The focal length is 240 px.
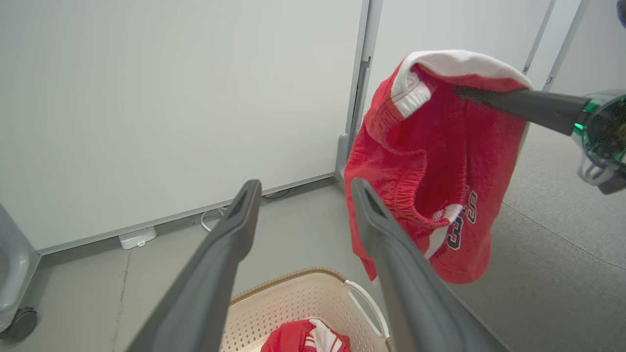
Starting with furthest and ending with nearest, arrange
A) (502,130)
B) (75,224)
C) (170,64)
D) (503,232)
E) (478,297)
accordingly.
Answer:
(75,224) > (170,64) > (478,297) > (503,232) > (502,130)

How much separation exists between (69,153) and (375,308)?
27.83 inches

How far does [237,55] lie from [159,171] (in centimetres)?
36.3

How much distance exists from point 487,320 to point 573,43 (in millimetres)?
1396

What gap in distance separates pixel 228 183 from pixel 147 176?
0.213m

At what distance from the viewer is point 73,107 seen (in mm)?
473

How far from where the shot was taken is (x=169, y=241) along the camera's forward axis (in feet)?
2.333

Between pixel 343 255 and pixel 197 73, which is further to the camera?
pixel 343 255

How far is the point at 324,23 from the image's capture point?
657mm

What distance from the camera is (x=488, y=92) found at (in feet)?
0.537

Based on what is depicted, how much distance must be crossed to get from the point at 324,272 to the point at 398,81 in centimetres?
42.3

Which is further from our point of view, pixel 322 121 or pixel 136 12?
pixel 322 121

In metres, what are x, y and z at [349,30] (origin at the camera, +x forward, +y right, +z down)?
(0.705, 0.109, -0.411)

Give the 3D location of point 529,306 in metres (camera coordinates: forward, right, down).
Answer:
(0.346, 0.331, 0.212)

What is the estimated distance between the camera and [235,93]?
625 mm

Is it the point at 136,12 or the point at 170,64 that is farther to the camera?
the point at 170,64

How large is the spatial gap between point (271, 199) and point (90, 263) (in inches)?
21.95

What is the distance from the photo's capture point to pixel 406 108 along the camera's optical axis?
0.140 metres

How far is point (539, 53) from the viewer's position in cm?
116.6

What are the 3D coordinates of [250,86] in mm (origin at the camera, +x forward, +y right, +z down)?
(637, -169, -218)

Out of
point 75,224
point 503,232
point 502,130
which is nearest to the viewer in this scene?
point 502,130

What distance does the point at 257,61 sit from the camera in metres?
0.616

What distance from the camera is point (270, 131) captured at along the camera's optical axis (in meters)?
0.732
